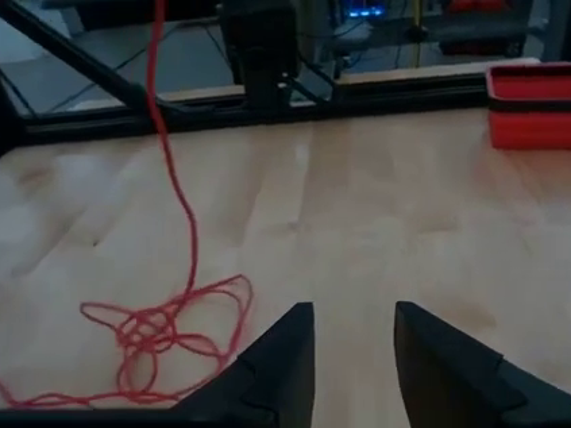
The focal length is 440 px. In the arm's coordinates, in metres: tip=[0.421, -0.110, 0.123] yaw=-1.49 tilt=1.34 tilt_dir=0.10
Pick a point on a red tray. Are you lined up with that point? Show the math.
Red tray: at (556, 100)
Where the gripper would land, going straight down: below the picture
Error right in the picture ≈ 0.204 m
Error up in the picture ≈ 0.312 m
Picture right, in the arm's axes = (cos(yaw), sin(yaw)) = (cos(-1.49), sin(-1.49)) = (0.081, -0.997)
Picture up, in the arm's axes = (-sin(yaw), cos(yaw)) = (0.997, 0.081)
Move = error right × picture right + error up × picture up = 0.204 × (0.081, -0.997) + 0.312 × (0.997, 0.081) = (0.328, -0.178) m
Target = tip + move = (0.421, -0.110) + (0.328, -0.178) = (0.749, -0.288) m
Length of the move = √(0.328² + (-0.178)²) = 0.373 m
Lined up (within 0.02 m)? 0.373 ≥ 0.02, so no
